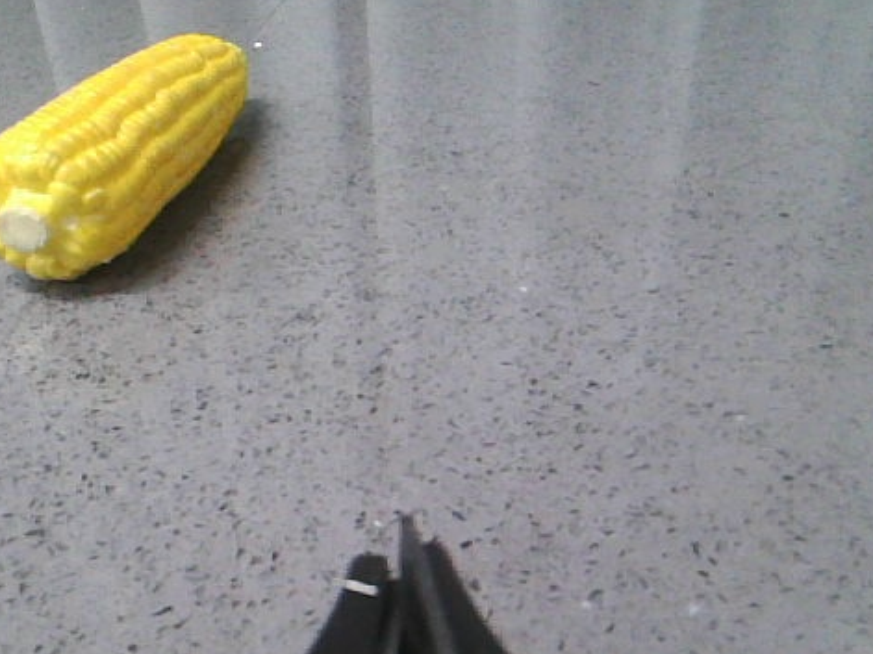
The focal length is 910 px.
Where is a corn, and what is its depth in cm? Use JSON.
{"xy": [69, 184], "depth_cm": 26.2}
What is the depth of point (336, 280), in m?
0.286
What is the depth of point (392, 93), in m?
0.435
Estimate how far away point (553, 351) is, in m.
0.249
